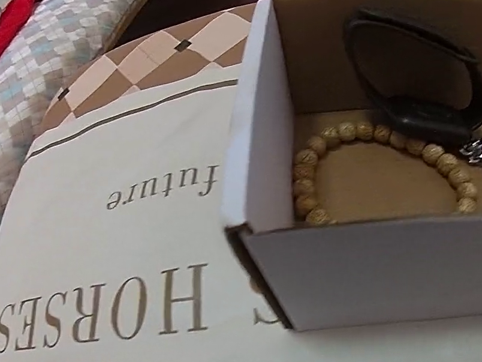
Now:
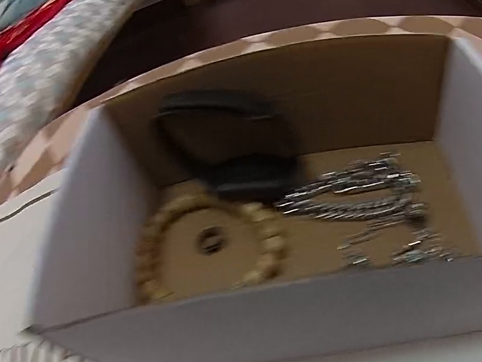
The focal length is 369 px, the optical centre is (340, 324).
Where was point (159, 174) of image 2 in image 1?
[304, 99]
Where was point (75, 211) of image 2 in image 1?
[264, 98]
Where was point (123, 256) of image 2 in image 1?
[287, 175]
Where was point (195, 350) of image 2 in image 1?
[441, 290]
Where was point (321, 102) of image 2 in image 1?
out of view
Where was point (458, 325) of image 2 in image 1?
out of view
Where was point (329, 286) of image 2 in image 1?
out of view
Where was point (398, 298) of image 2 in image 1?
out of view
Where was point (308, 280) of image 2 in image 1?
out of view
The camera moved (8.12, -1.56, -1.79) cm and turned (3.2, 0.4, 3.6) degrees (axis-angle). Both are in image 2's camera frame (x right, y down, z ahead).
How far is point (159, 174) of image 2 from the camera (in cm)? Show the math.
Match in image 1: (304, 99)
Lens distortion: too large to triangulate
Depth ≈ 18.1 cm
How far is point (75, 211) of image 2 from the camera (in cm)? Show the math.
Match in image 1: (264, 98)
Lens distortion: too large to triangulate
Depth ≈ 11.8 cm
